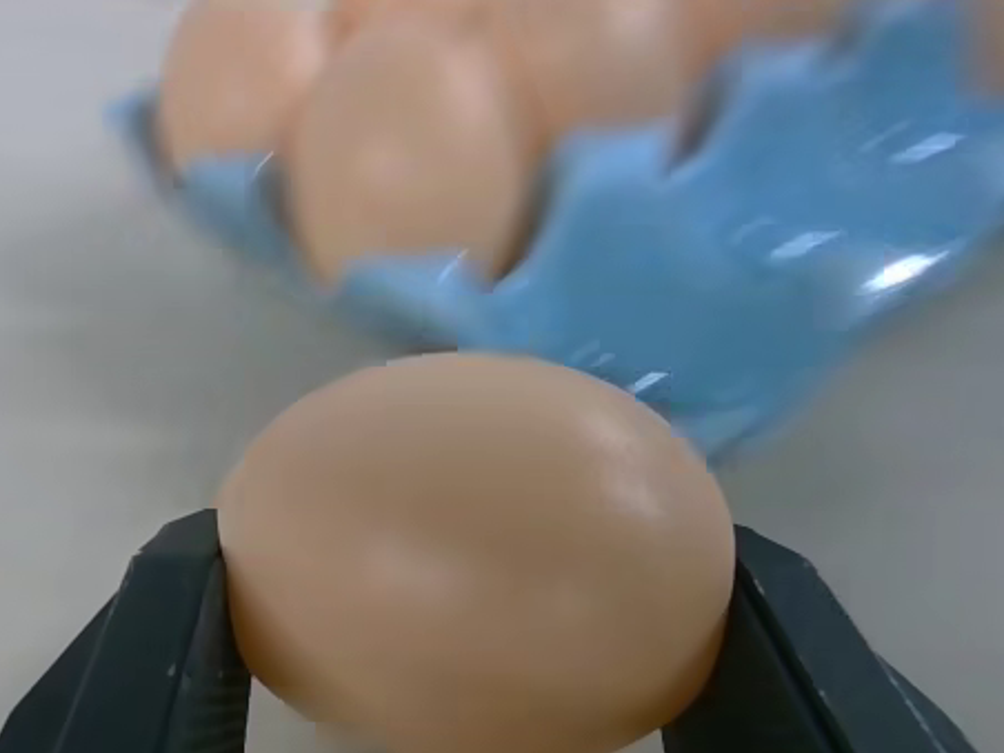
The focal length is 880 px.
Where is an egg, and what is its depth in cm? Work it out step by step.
Pixel: (478, 549)
Edges: (227, 561), (731, 561)
Size in the image = 731 − 227 = 504 px
True size ≈ 4.5 cm
Depth = focal length × true size ÷ size in the image = 880 × 4.5 ÷ 504 = 7.9 cm
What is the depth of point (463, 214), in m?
0.124
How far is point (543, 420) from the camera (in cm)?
8.0
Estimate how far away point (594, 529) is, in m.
0.074
